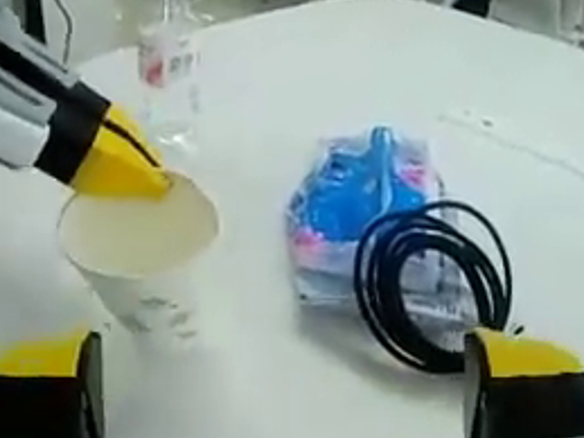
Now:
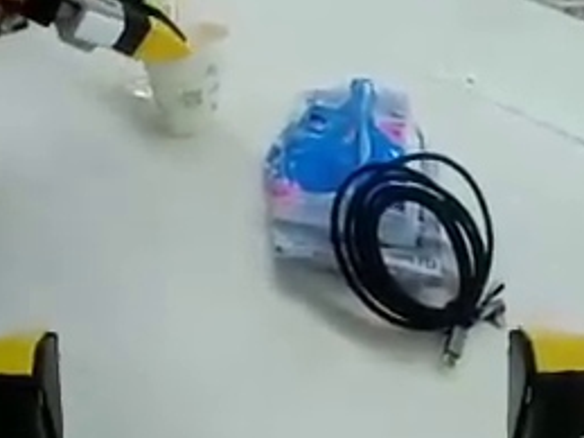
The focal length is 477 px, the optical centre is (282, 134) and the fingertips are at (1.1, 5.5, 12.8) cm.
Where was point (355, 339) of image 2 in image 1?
[376, 383]
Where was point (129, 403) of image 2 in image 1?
out of view
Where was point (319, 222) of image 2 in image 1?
[342, 271]
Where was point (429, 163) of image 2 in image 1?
[449, 211]
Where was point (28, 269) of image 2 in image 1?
[52, 310]
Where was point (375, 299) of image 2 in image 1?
[397, 344]
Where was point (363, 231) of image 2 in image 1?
[386, 279]
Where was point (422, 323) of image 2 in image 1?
[442, 367]
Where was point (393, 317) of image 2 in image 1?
[414, 361]
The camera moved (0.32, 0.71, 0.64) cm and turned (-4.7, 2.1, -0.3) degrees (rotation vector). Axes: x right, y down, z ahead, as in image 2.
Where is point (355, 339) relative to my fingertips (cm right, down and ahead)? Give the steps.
Same point in image 1: (376, 383)
Lens distortion: too large to triangulate
Depth by eye ≈ 24.8 cm
Right of the camera ≈ 4.1 cm
Down from the camera ≈ 11.5 cm
From the fingertips = (right, down, depth) - fingertips = (4.1, 11.5, 24.8) - (1.1, 5.5, 12.8) = (3.0, 6.0, 12.0) cm
Between the fingers? no
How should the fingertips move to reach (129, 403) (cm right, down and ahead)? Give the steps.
Same point in image 1: out of view, so can't triangulate
Depth by eye ≈ 20.2 cm
Right of the camera ≈ -7.6 cm
Down from the camera ≈ 13.4 cm
From the fingertips = (right, down, depth) - fingertips = (-7.6, 13.4, 20.2) - (1.1, 5.5, 12.8) = (-8.7, 7.9, 7.4) cm
Between the fingers? no
